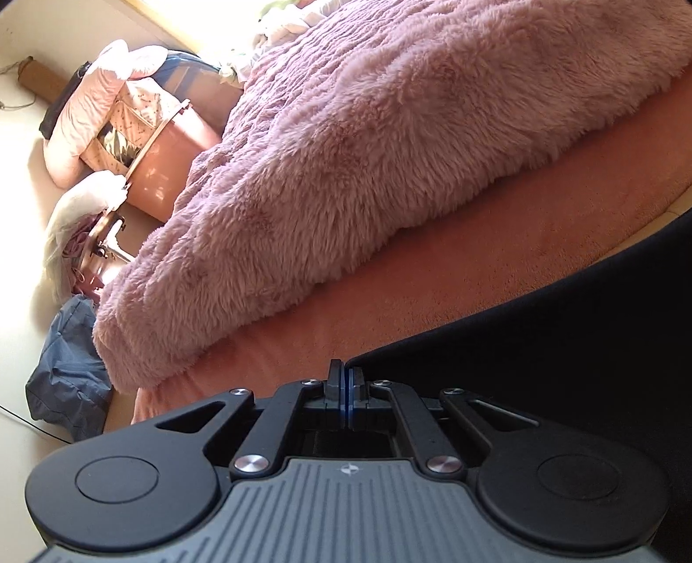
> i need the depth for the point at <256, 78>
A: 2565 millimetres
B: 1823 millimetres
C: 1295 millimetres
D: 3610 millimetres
C
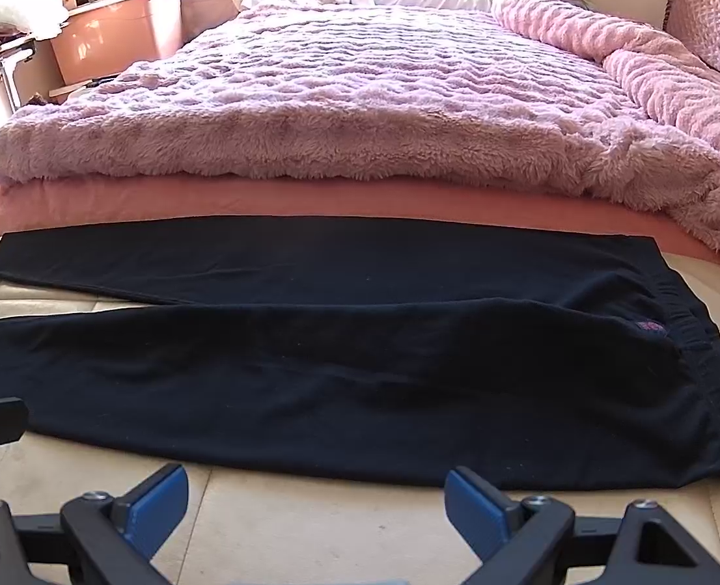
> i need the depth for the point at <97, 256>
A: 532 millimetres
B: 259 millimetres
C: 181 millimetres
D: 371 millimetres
A
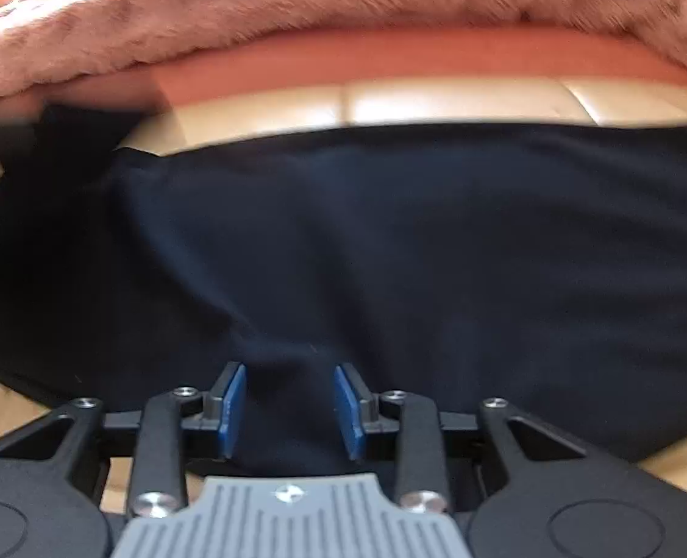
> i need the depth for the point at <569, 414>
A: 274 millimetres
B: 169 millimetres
B
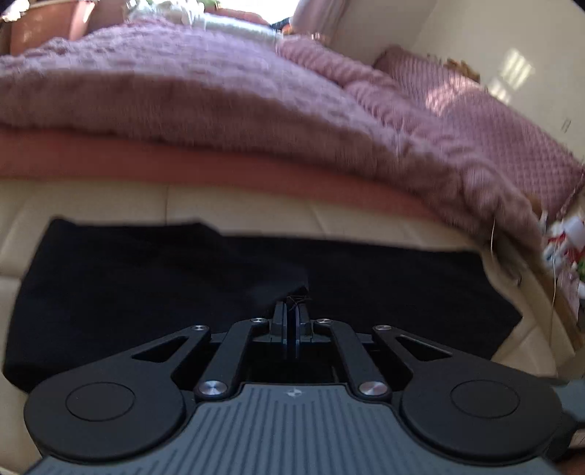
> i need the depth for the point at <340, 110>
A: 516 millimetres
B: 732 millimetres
A
